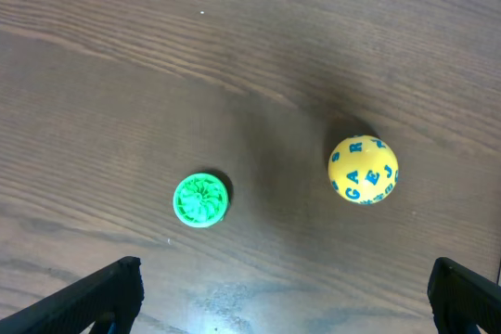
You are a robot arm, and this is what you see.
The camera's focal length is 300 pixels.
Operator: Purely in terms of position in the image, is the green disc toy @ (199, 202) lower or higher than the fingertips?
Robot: higher
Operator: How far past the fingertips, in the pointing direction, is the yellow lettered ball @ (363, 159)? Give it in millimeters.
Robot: 169 millimeters
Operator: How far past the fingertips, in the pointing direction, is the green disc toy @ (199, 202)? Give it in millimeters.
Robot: 171 millimeters
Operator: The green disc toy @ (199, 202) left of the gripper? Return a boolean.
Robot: true
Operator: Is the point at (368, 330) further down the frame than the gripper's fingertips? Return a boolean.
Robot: true
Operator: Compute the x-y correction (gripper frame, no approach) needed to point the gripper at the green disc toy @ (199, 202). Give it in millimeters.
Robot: left: 77 millimeters, down: 84 millimeters
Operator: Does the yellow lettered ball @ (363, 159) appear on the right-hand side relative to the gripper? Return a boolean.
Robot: true
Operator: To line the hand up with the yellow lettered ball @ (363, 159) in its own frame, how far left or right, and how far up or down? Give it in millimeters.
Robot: right: 72 millimeters, down: 37 millimeters
